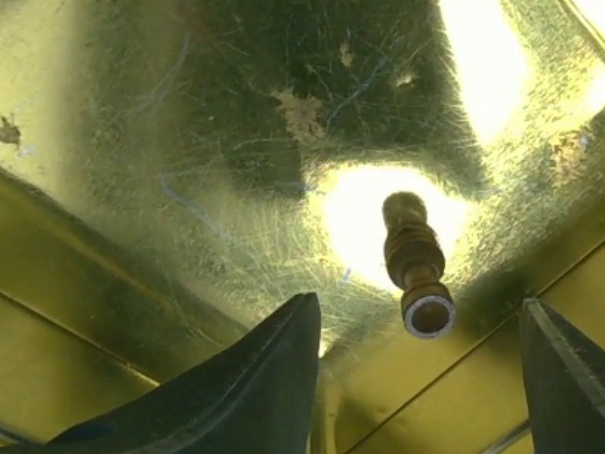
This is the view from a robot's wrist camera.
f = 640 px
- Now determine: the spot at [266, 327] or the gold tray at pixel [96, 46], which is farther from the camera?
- The more distant is the gold tray at pixel [96, 46].
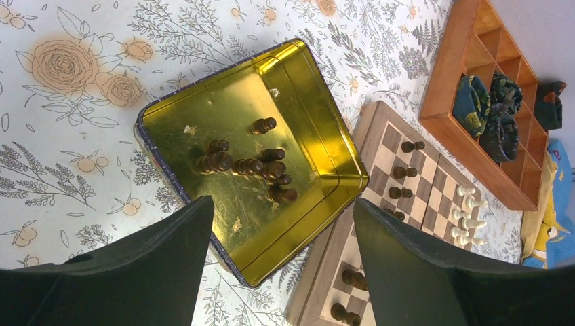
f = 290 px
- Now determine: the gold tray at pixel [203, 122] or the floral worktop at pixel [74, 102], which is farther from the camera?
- The more distant is the gold tray.
